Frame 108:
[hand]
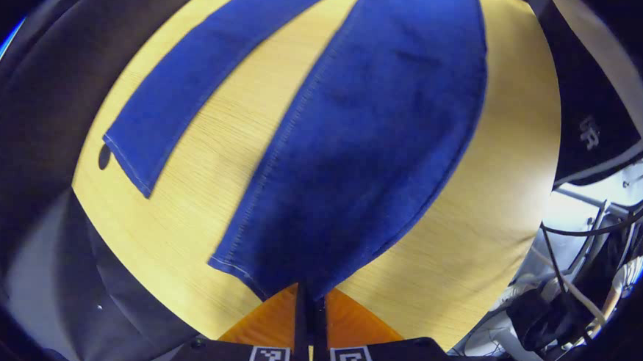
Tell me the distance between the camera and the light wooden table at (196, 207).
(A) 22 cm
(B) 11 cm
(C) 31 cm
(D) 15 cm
A

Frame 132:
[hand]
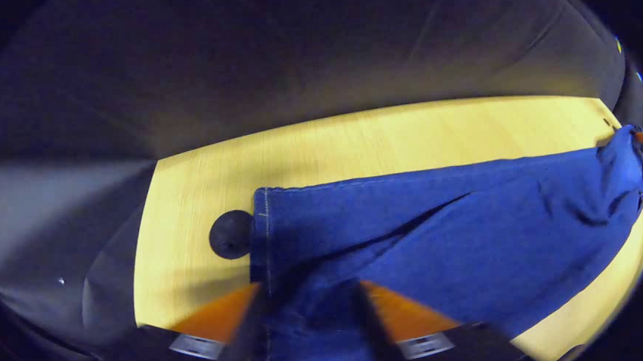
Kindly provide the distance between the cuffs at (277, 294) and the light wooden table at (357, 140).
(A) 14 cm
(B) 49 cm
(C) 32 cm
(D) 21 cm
D

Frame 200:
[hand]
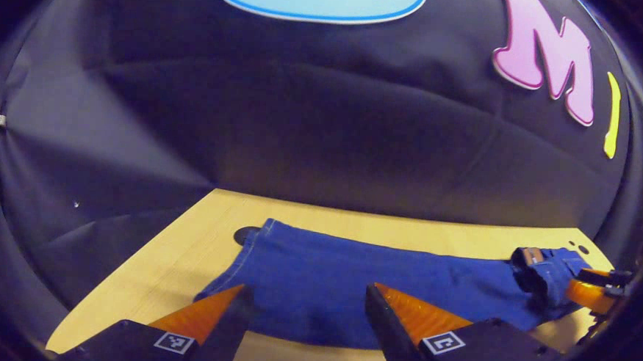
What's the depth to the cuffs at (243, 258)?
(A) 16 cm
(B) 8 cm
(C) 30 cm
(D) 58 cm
C

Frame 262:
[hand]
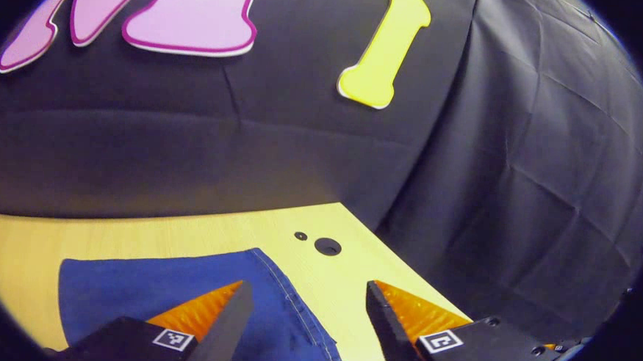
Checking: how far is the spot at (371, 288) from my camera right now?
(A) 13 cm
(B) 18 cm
A

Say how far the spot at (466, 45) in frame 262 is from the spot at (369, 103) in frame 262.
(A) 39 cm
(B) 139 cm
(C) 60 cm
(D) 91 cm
A

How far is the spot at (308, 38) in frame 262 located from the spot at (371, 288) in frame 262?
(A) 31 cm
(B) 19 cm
A

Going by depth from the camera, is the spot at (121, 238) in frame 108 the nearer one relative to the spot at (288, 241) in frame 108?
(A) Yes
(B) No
B

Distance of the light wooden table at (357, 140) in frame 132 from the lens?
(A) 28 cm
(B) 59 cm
A

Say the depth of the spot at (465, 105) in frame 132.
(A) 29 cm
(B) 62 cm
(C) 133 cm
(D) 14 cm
A

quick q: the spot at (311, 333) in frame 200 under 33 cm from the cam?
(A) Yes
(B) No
A

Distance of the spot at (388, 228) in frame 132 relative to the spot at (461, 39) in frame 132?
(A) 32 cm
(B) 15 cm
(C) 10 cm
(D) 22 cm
D

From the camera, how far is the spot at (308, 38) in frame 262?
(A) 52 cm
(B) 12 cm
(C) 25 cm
C

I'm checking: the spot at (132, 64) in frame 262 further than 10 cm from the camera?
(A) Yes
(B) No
A

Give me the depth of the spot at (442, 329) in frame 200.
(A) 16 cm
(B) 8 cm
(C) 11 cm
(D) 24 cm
B

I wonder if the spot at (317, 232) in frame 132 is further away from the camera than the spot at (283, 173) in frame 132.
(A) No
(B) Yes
A

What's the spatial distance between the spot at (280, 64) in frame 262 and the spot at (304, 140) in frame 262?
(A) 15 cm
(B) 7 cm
A

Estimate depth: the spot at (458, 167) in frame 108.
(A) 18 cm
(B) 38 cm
A

